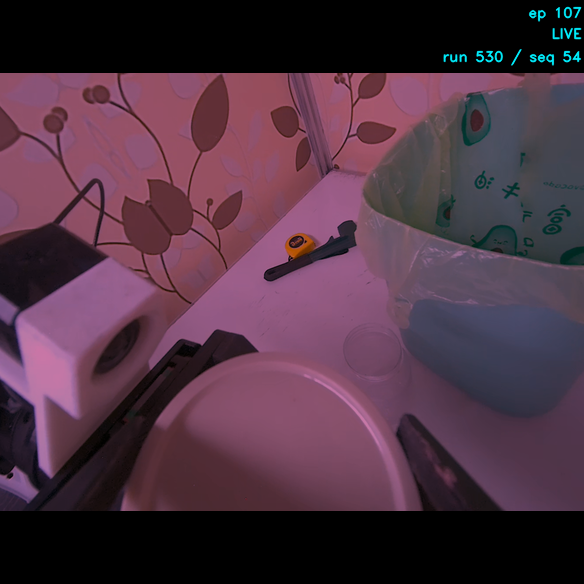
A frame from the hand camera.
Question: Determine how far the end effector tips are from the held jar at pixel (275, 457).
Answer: roughly 0.7 cm

